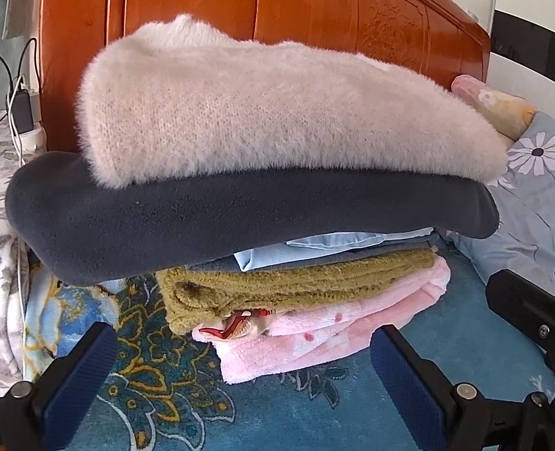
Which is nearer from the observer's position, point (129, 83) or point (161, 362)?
point (129, 83)

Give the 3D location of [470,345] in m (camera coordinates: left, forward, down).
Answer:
(-0.252, 0.311, 0.148)

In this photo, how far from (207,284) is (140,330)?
124mm

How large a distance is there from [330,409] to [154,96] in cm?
26.5

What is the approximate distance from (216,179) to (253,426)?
0.197 metres

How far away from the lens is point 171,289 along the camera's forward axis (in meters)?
0.185

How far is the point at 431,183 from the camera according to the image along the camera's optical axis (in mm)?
196

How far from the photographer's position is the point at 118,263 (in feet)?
0.412

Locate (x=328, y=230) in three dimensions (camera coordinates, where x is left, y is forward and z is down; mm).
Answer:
(-30, 177, 3)

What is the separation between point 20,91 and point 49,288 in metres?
0.313

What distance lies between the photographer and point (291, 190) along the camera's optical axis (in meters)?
0.152

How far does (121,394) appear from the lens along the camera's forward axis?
201 millimetres

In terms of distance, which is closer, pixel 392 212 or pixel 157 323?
pixel 392 212

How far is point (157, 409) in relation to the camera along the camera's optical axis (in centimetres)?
20.1

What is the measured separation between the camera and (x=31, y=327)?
0.216 metres

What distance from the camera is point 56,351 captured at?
0.673 ft

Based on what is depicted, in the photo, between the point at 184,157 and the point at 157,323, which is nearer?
the point at 184,157

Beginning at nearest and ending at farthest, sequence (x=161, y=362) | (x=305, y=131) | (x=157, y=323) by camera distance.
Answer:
(x=305, y=131)
(x=161, y=362)
(x=157, y=323)

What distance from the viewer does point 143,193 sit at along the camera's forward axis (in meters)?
0.126

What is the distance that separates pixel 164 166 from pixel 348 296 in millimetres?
190

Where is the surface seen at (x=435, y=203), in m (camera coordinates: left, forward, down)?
(-0.116, 0.202, -0.017)

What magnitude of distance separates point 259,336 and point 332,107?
187mm

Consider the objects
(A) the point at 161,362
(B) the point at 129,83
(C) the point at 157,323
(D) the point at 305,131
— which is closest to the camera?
(B) the point at 129,83
